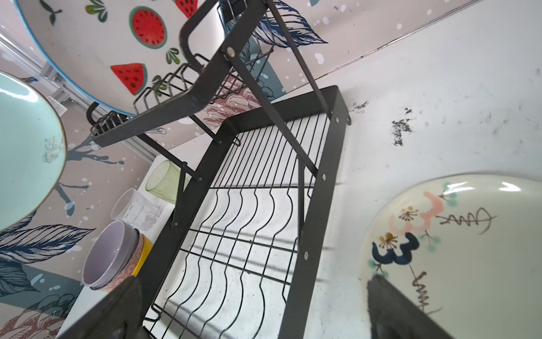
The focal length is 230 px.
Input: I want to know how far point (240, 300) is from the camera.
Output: 0.324 m
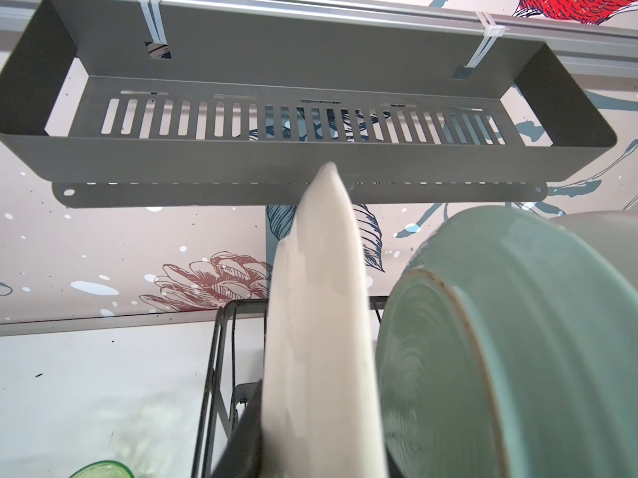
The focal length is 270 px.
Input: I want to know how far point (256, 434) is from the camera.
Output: 0.070 m
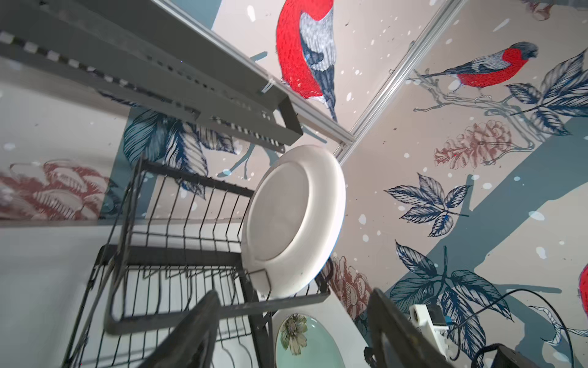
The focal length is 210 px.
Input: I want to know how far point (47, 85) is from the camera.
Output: 0.310 m
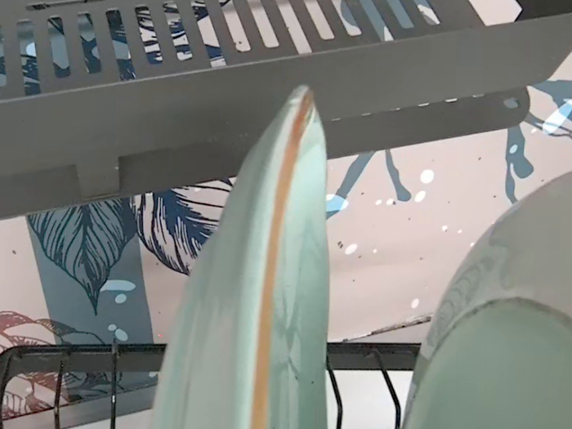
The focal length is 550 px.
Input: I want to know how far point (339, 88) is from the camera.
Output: 0.205 m
